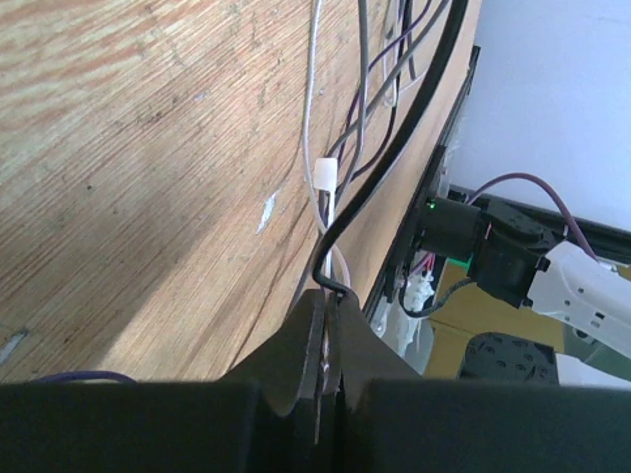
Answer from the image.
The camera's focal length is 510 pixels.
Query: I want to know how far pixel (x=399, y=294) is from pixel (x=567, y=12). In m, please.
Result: Estimated: 0.420 m.
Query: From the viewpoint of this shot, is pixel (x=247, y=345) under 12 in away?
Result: Yes
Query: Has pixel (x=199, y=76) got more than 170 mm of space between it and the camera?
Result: No
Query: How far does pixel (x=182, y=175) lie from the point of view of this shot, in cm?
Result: Roughly 12.9 cm.
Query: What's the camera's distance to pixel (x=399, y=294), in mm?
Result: 585 mm, roughly.
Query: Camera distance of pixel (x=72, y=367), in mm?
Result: Somewhere near 110 mm.
